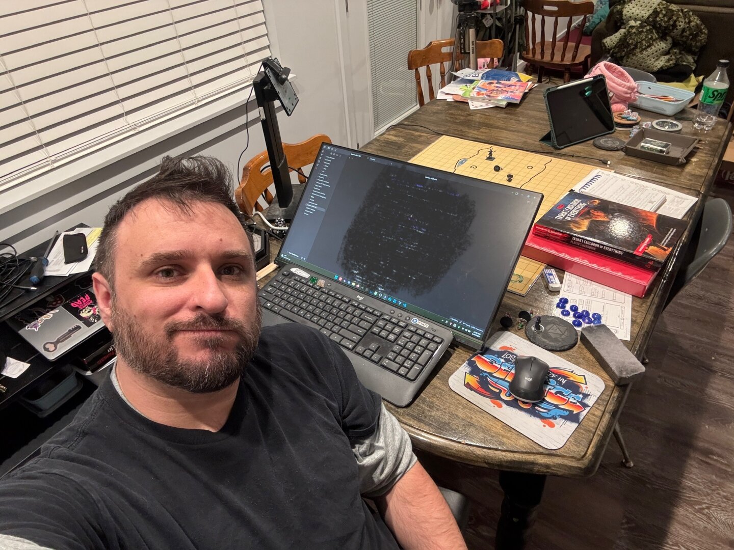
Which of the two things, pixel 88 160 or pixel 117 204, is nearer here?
pixel 117 204

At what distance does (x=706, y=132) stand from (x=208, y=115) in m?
2.09

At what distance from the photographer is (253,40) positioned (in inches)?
92.2

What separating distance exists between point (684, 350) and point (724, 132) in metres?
0.90

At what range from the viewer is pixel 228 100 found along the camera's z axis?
2.28m

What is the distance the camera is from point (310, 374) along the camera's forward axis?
2.86 ft

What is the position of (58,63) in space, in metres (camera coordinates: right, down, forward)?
(-1.14, -0.78, 1.69)

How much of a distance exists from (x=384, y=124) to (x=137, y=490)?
3206mm

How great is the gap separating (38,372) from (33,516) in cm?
100

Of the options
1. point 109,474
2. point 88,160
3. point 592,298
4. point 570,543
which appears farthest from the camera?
point 88,160

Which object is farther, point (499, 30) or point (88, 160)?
point (499, 30)

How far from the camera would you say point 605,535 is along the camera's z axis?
1447 mm

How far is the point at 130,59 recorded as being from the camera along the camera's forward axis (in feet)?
6.21

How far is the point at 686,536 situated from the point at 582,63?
3100mm

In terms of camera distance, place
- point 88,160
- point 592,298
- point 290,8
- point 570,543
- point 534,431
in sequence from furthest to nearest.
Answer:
point 290,8
point 88,160
point 570,543
point 592,298
point 534,431

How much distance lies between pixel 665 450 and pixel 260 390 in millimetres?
1574

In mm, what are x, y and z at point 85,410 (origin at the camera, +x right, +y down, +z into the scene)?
(-423, 204, 687)

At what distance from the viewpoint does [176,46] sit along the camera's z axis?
204 centimetres

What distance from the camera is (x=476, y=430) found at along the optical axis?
0.83 m

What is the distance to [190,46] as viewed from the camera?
2.10m

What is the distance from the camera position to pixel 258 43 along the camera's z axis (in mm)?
2361

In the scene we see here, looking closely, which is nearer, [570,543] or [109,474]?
[109,474]

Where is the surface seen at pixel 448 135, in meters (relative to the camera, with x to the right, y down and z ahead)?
(0.32, -0.55, 1.81)
